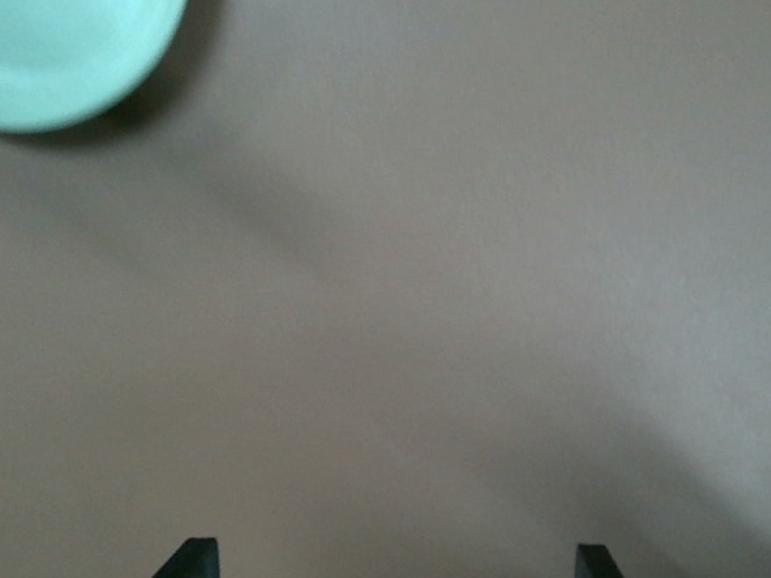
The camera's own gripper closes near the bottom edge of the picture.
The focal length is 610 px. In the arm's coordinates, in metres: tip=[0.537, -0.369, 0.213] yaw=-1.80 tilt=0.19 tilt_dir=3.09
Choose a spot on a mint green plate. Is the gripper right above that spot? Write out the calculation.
Mint green plate: at (42, 45)
Going straight down, the gripper lands at: (407, 351)
Error right in the image ≈ -0.185 m
Error up in the image ≈ 0.174 m
Image right, in the arm's axes = (cos(yaw), sin(yaw)) = (cos(-1.80), sin(-1.80)) = (-0.227, -0.974)
Image up, in the arm's axes = (-sin(yaw), cos(yaw)) = (0.974, -0.227)
Move = error right × image right + error up × image up = -0.185 × (-0.227, -0.974) + 0.174 × (0.974, -0.227) = (0.211, 0.141) m
Target = tip + move = (0.537, -0.369) + (0.211, 0.141) = (0.748, -0.228) m
Distance to move = √(0.211² + 0.141²) = 0.254 m
Lined up (within 0.02 m)? 0.254 ≥ 0.02, so no
